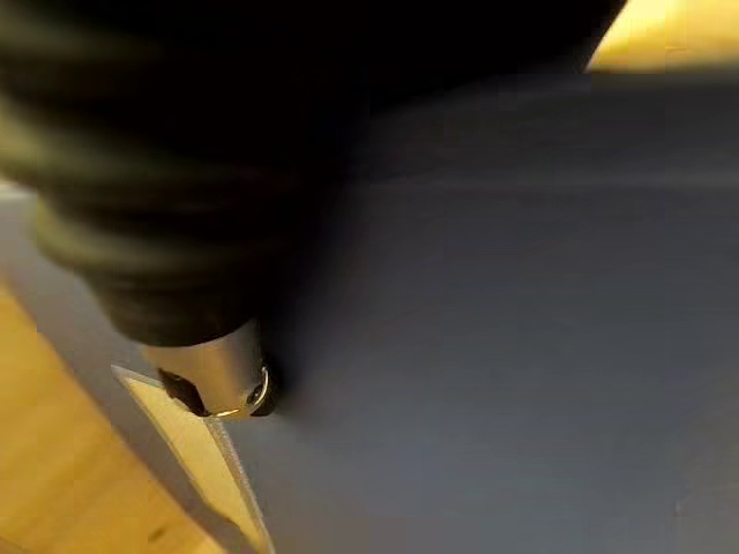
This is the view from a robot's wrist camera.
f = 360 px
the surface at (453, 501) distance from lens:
12.2 cm.
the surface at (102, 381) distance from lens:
18.9 cm.
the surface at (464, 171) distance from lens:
7.1 cm.
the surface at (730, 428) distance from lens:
6.2 cm.
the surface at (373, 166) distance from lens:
6.8 cm.
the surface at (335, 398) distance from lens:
10.5 cm.
